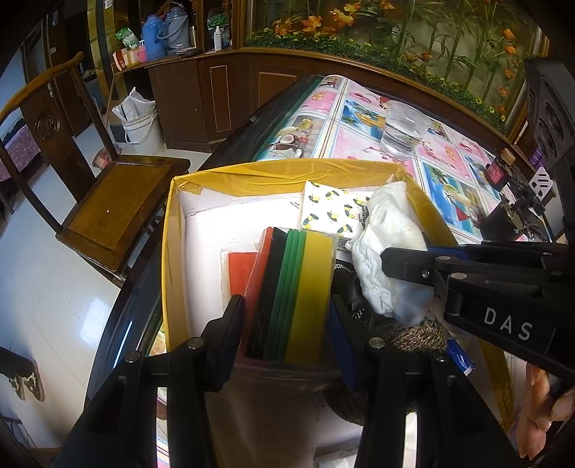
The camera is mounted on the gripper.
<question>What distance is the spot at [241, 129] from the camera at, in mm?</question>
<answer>Maybe 302 mm.</answer>
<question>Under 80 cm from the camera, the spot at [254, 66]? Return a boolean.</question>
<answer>False</answer>
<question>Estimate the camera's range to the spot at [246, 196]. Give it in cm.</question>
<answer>19.2 cm, roughly.</answer>
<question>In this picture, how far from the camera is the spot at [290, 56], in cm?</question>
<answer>Around 89.5 cm.</answer>
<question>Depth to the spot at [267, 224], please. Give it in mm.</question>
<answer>Depth: 188 mm.</answer>
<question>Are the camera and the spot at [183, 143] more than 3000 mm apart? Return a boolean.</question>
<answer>False</answer>
